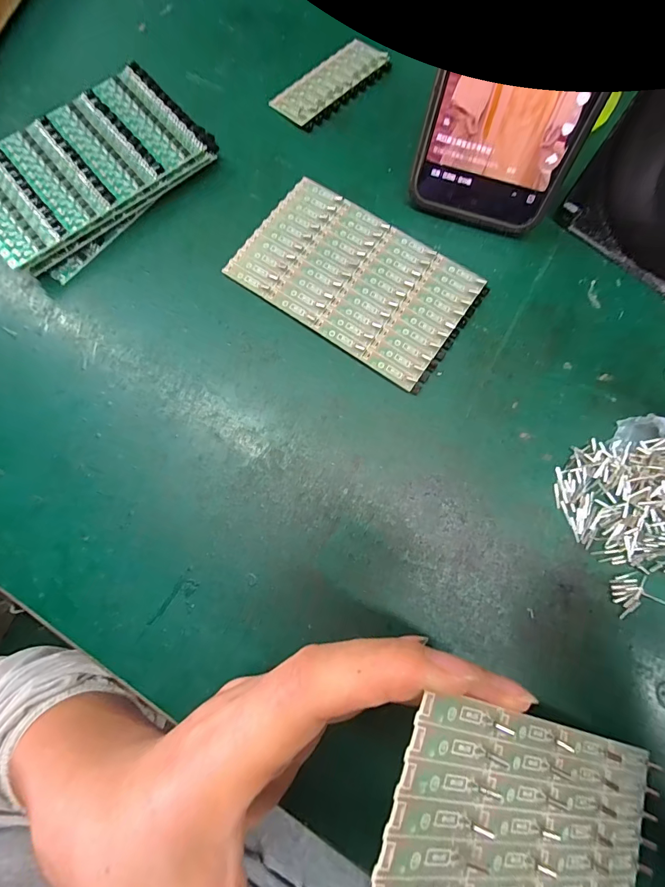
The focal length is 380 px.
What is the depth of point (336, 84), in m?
0.247
